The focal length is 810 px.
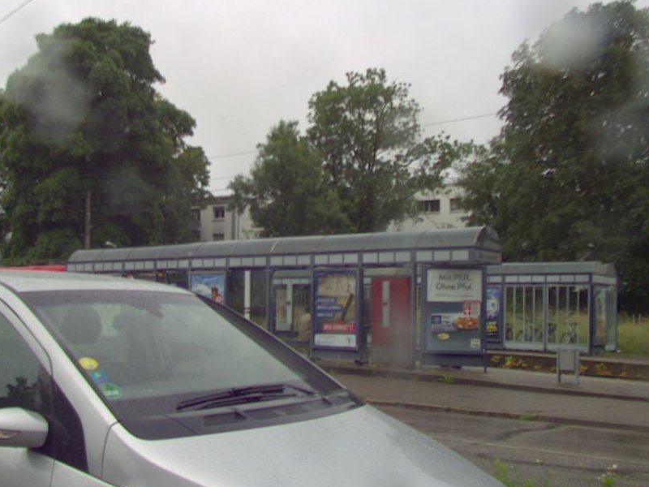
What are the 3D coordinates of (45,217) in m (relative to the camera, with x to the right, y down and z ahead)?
(-16.47, -1.53, 45.95)

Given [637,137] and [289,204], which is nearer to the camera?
[637,137]

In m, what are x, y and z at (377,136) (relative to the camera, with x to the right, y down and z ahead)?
(4.03, -8.38, 67.73)

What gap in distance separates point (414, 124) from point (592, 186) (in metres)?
22.9

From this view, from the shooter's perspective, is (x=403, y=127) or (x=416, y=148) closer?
(x=403, y=127)

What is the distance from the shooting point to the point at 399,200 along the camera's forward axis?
69.9 meters

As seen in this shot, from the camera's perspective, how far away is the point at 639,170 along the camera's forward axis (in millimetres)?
52408

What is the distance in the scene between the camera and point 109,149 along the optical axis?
47.2 metres

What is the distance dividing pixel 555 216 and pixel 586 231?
6.83 feet

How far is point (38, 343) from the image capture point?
295 centimetres

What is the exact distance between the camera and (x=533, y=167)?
49523 millimetres

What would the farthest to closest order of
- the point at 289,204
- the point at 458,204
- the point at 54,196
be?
the point at 458,204 → the point at 289,204 → the point at 54,196

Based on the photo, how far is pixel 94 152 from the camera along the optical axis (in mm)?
46632

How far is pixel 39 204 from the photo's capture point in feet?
150

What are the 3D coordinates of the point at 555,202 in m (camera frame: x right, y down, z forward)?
(12.33, -2.13, 47.13)

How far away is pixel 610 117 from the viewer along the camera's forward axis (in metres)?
45.6

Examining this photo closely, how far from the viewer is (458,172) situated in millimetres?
64366

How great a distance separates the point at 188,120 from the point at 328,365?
50716mm

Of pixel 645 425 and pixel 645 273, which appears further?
pixel 645 273

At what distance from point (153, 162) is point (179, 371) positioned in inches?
1803

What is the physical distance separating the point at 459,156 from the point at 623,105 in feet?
82.7

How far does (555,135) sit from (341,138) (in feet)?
78.4

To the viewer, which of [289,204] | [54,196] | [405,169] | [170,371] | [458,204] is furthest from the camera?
[405,169]
